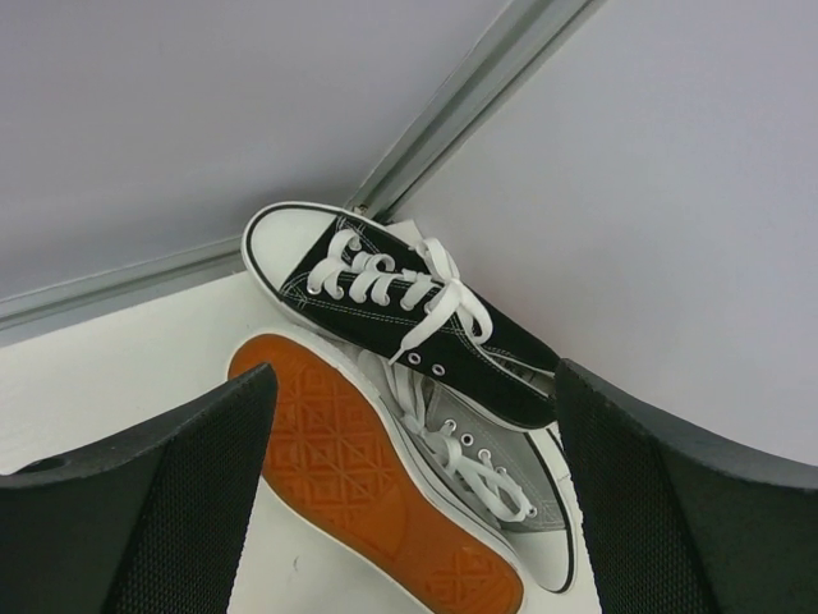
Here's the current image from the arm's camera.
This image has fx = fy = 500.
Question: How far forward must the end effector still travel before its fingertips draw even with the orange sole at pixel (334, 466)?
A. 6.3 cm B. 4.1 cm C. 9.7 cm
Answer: B.

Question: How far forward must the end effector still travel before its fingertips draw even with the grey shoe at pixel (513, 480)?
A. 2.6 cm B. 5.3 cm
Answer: B.

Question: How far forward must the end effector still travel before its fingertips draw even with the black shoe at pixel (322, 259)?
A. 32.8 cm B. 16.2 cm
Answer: B.

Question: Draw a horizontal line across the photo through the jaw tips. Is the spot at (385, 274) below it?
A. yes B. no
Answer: B.

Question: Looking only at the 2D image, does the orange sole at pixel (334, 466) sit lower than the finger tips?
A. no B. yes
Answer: B.

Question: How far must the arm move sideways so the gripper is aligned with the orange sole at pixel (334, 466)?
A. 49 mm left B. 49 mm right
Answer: A.

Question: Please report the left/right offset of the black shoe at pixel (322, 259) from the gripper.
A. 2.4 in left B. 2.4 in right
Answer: A.

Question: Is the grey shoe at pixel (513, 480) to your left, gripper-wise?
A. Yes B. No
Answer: B.

